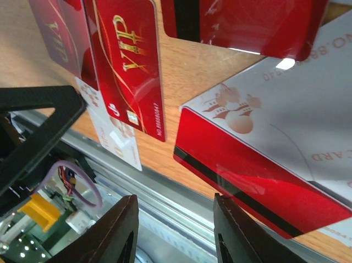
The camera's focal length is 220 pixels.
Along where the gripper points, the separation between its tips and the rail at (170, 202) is 8.4 centimeters.
